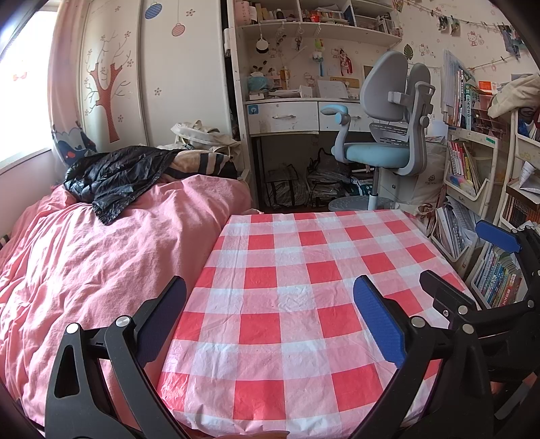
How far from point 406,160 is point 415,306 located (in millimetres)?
629

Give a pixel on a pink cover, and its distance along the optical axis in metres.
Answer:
[95,257], 0.320 metres

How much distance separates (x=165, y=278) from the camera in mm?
312

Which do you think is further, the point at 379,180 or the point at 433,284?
the point at 379,180

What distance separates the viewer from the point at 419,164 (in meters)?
0.61

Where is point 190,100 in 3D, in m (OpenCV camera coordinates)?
(-0.451, -0.691, 1.002)

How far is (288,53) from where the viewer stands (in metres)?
1.24

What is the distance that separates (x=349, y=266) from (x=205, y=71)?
3.928 ft

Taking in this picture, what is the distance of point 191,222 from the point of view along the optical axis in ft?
1.54

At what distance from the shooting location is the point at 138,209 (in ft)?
1.67

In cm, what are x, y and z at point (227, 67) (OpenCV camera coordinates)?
(-23.1, -85.3, 92.4)

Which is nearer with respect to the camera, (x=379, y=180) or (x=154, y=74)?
(x=154, y=74)

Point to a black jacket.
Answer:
(115, 176)

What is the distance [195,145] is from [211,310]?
916 mm

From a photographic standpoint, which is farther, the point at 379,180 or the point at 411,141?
the point at 379,180

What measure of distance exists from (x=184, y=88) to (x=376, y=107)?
101.9 centimetres

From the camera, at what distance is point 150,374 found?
6.94 inches

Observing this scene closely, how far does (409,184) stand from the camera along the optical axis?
899 millimetres

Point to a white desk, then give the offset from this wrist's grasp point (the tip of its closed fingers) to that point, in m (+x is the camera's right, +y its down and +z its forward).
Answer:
(287, 115), offset (0.105, -0.624, 0.941)

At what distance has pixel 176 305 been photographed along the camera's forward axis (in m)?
0.10
